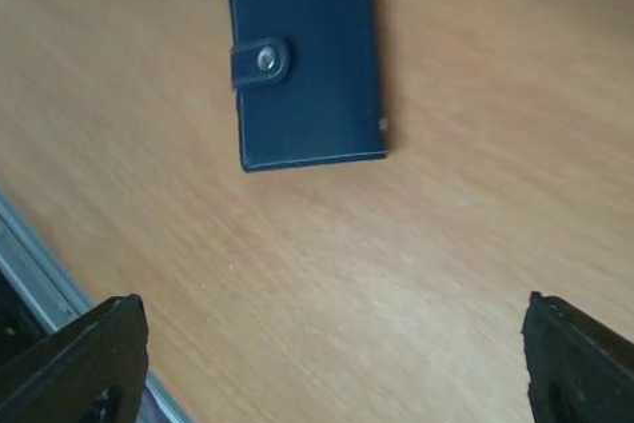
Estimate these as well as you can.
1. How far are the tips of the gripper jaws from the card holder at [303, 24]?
17.2 centimetres
